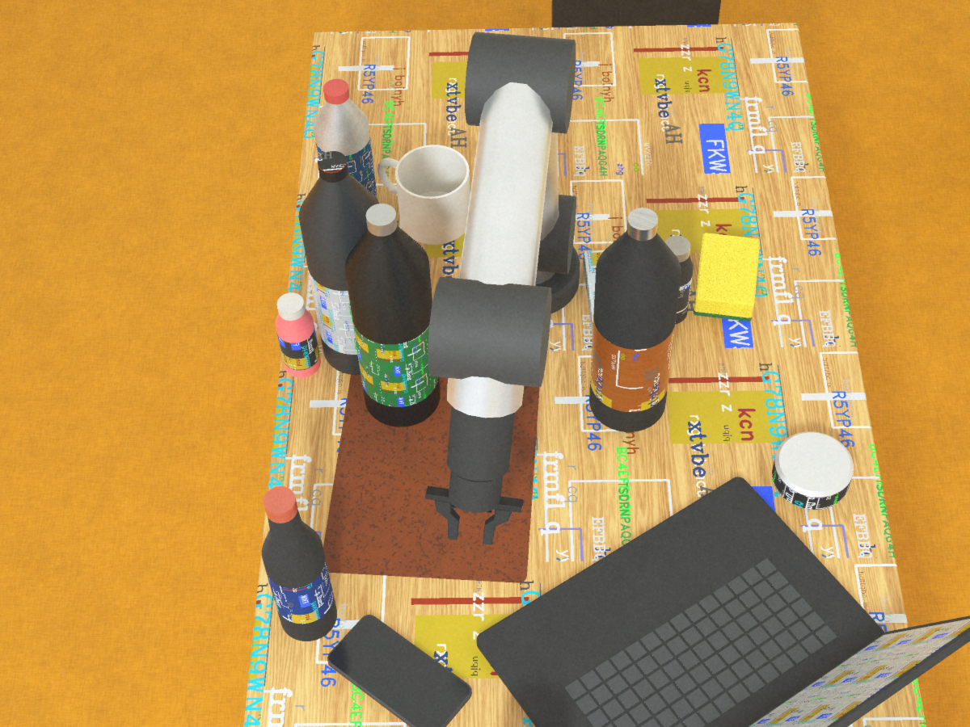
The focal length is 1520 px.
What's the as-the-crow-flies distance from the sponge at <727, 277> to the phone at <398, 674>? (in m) 0.63
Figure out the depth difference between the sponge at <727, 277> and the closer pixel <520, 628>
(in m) 0.25
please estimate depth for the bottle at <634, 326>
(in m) 1.57
